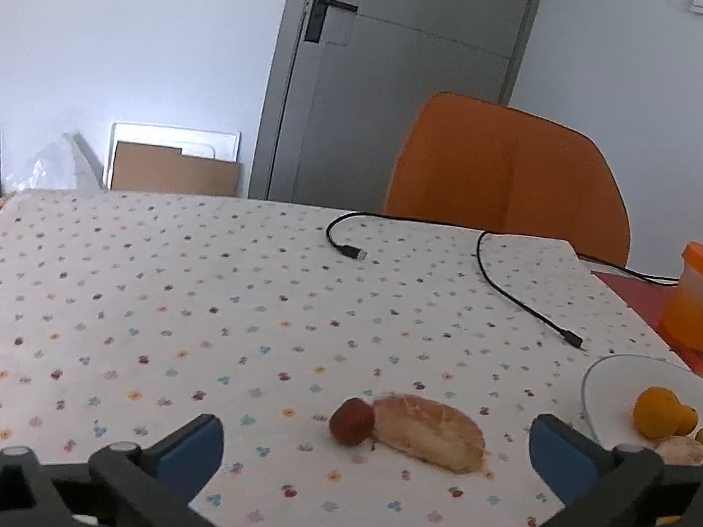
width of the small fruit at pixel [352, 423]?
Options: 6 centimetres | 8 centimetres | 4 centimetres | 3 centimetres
3 centimetres
